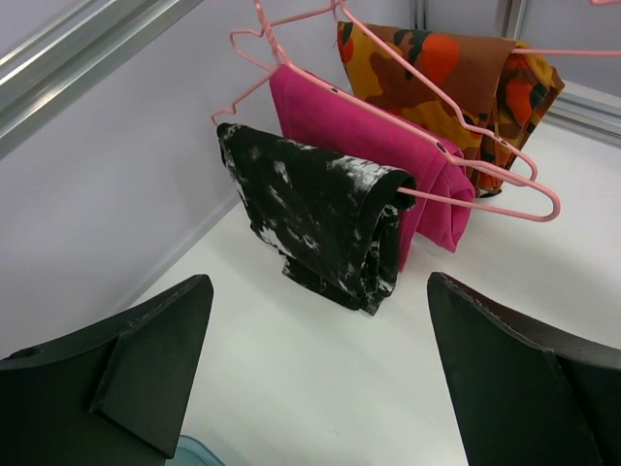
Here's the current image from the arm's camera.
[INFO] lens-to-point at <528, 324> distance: 0.09 metres
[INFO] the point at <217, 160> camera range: 0.71 metres
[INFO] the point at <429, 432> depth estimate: 0.49 metres
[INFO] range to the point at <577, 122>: 0.65 metres
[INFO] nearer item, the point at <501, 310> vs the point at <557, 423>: the point at <557, 423>
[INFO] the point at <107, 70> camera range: 0.22 metres
